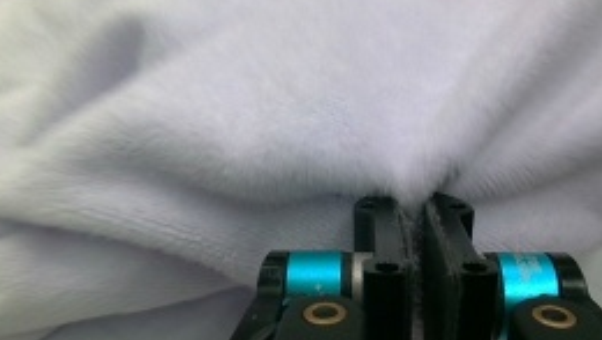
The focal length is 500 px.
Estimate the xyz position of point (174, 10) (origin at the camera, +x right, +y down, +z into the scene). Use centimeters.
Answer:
(-4.0, -5.2, 17.3)

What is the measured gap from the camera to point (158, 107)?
11.0cm

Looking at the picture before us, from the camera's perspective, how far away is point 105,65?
0.170 m

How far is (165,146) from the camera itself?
0.103 m

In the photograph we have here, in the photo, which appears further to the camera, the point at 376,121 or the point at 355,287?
the point at 376,121

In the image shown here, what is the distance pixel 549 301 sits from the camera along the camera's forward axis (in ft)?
0.231

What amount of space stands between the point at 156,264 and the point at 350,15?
8.6 cm

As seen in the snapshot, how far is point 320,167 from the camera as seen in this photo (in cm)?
10.5

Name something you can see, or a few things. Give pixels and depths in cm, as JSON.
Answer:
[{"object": "white garment", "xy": [309, 107], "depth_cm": 11.7}]

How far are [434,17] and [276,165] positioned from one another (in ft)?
0.234

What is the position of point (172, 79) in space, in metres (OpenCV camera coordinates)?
(-0.030, -0.021, 0.125)

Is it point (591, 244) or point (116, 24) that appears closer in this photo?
point (591, 244)

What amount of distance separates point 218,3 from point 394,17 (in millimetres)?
62

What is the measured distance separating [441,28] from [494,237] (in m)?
0.060

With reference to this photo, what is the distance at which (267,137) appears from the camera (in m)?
0.106

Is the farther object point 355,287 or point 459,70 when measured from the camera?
point 459,70

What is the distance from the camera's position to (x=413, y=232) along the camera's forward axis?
0.109 metres

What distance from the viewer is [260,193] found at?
0.350ft
